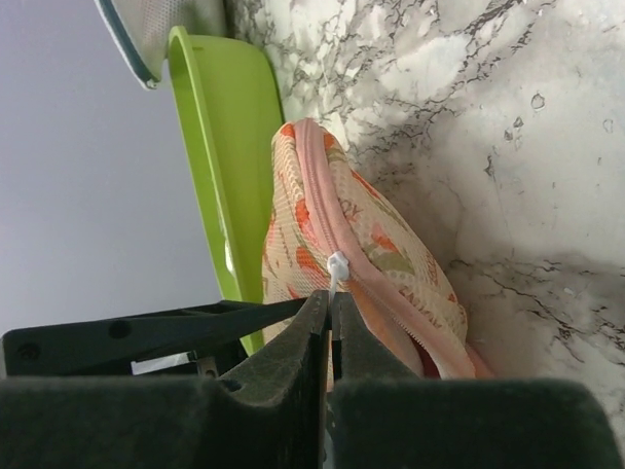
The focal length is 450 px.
point <623, 117> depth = 12.1 centimetres
estimated 3D distance, point <126, 184> to point <562, 324> = 79.9 centimetres
nearest to cam (point <438, 323>|point <126, 184>) = point <438, 323>
farthest of point <50, 159> and point <562, 324> = point <50, 159>
measured depth of point <350, 101> = 29.2 centimetres
point <591, 31> depth from viewpoint = 12.5 centimetres
3D dist point <50, 159> to point <438, 323> = 80.1 centimetres
